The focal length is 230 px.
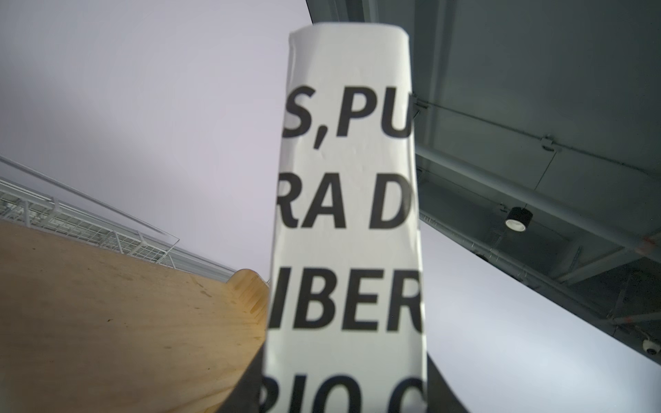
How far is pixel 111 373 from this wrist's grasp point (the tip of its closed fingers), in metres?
0.175

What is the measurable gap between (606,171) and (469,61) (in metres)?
1.545

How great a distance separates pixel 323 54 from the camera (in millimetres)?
70

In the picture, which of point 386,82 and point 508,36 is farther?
point 508,36

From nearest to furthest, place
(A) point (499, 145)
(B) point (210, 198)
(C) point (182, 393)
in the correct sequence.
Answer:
1. (C) point (182, 393)
2. (B) point (210, 198)
3. (A) point (499, 145)

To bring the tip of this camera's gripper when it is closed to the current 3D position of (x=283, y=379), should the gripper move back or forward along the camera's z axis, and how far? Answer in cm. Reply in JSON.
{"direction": "back", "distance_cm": 4.0}

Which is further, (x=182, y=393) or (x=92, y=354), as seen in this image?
(x=182, y=393)

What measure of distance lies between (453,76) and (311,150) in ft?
9.773

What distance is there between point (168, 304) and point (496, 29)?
2.700m

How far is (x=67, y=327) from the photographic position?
164mm

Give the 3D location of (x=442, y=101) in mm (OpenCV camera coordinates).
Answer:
(1277, -1132, 2747)

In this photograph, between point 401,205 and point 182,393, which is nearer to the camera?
point 401,205

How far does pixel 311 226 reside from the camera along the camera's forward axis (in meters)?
0.060

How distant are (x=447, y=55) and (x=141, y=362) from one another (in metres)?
2.938

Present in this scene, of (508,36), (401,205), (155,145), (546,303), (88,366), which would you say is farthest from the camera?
(508,36)

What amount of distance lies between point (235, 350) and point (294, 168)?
0.314 metres

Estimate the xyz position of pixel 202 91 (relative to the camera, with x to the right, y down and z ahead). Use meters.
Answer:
(-0.234, -0.185, 0.411)

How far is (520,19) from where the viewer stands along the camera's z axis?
70.33 inches

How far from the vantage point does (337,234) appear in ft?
0.197

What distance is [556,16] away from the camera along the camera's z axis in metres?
1.640

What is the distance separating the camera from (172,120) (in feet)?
1.300

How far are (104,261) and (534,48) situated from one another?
8.939 ft

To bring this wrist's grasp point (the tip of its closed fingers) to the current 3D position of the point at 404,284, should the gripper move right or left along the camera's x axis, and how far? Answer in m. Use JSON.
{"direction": "right", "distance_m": 0.018}

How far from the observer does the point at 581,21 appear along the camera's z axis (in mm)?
1573

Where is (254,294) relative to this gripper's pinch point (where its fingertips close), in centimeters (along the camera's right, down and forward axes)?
(-15.0, 11.0, 34.4)

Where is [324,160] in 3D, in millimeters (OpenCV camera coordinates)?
(-3, -11, 64)

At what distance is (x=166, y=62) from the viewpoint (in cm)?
35.7
